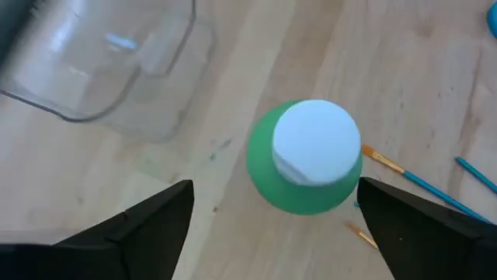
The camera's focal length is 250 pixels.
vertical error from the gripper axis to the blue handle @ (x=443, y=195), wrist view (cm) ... down by 6.2
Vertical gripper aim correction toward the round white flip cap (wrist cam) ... up
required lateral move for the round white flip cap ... right
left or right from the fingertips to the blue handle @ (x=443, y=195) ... right
